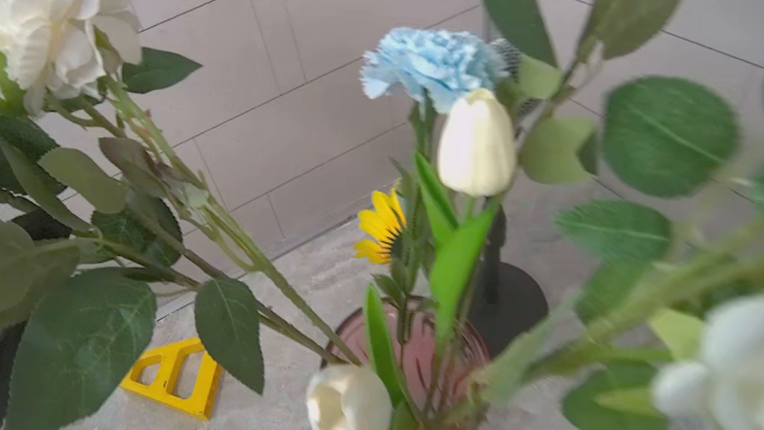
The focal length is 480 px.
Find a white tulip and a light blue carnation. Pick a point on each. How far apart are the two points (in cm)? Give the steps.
White tulip: at (477, 143), depth ~ 21.1 cm
Light blue carnation: at (433, 63), depth ~ 22.4 cm
Gap across the image ~ 3.9 cm
Depth gap = 22.4 - 21.1 = 1.3 cm
Straight-line distance = sqrt(gap across the image**2 + depth gap**2) = sqrt(3.9**2 + 1.3**2) = 4.1 cm
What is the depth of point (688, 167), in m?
0.135
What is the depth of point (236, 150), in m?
0.643
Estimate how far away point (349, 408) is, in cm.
19.0
